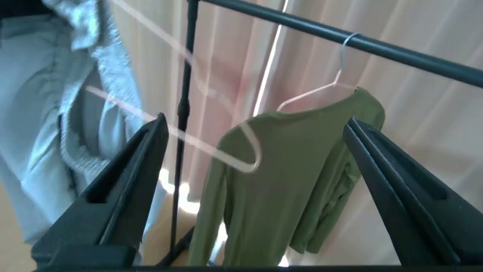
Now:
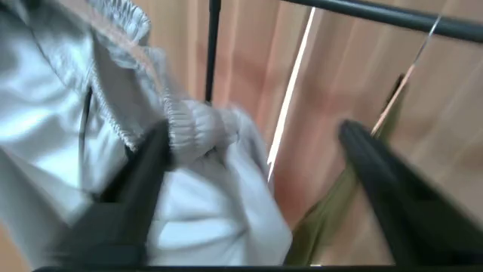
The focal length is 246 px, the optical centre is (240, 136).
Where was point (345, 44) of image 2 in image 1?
[307, 55]
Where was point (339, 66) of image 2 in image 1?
[302, 74]
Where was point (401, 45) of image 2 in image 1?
[351, 59]
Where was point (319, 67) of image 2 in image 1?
[286, 74]
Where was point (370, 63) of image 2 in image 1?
[328, 73]
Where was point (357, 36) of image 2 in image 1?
[316, 49]
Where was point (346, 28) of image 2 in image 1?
[308, 42]
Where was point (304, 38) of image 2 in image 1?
[273, 48]
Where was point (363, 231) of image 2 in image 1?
hidden
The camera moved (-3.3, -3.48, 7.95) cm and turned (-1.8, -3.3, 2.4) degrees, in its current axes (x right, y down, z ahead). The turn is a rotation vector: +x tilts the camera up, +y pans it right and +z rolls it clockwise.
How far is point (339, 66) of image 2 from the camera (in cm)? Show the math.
Match in image 1: (302, 74)
Lens distortion: small
Without the rotation = (302, 74) rotated by (1.8, 3.3, -2.4) degrees = (315, 62)
Shift in x = 315 - 339 = -24 px
Pixels from centre = 315 - 240 = 75 px
Depth = (focal length * move right - pixels from centre * move ahead) / shift = (246 * (-3.3) - 75 * 7.95) / (-24) = (-811.8 - 596.25) / (-24) = -1408.05 / (-24) = 58.7 cm
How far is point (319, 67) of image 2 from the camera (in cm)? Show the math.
Match in image 1: (286, 74)
Lens distortion: small
Without the rotation = (286, 74) rotated by (1.8, 3.3, -2.4) degrees = (298, 63)
Shift in x = 298 - 319 = -21 px
Pixels from centre = 298 - 240 = 58 px
Depth = (focal length * move right - pixels from centre * move ahead) / shift = (246 * (-3.3) - 58 * 7.95) / (-21) = (-811.8 - 461.1) / (-21) = -1272.9 / (-21) = 60.6 cm
